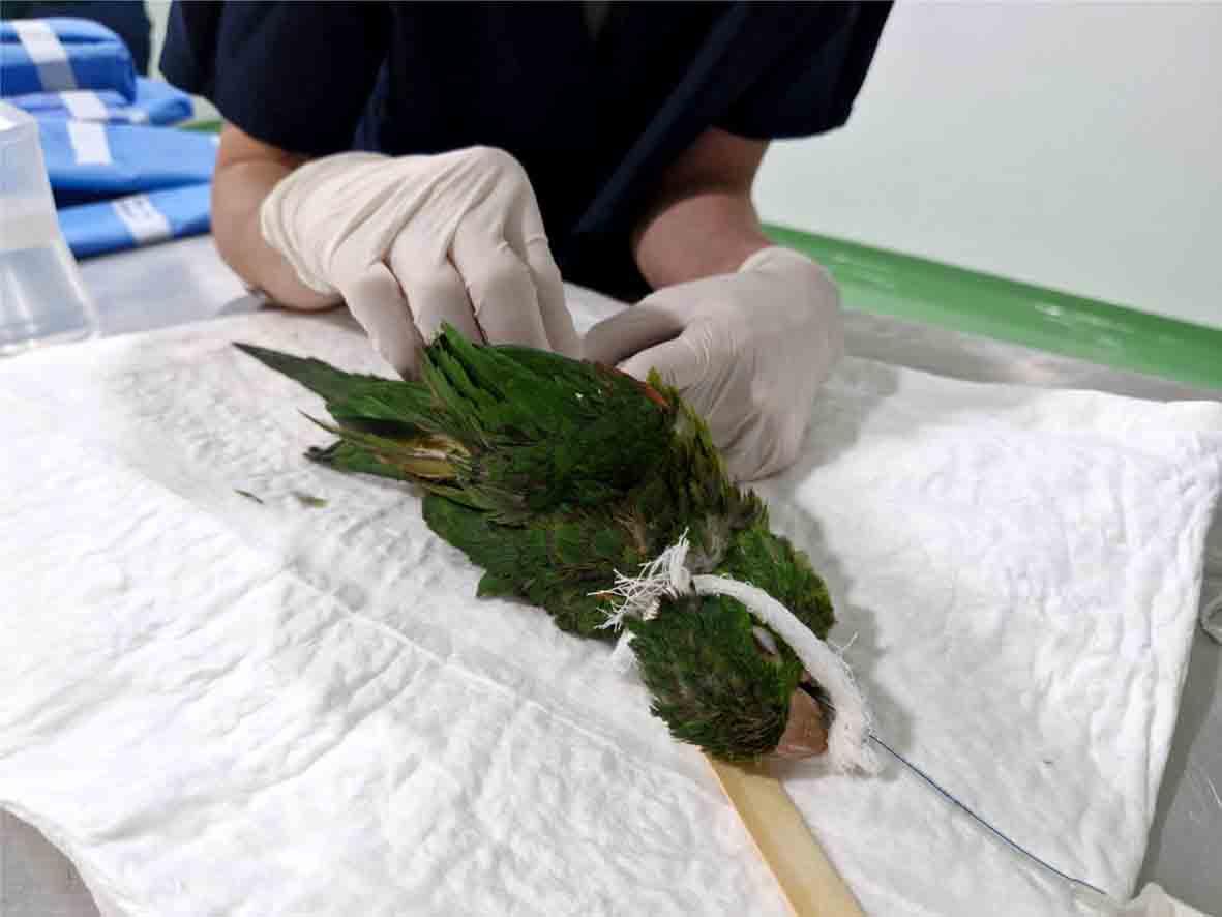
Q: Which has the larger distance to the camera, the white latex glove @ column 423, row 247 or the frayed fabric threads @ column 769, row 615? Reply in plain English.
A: The white latex glove is farther.
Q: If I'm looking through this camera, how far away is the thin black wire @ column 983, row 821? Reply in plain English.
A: Close to 0.398 m.
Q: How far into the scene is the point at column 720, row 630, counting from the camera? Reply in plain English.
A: 0.397 m.
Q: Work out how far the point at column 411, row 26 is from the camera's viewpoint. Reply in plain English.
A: Around 0.618 m.
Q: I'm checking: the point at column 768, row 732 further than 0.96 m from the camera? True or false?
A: False
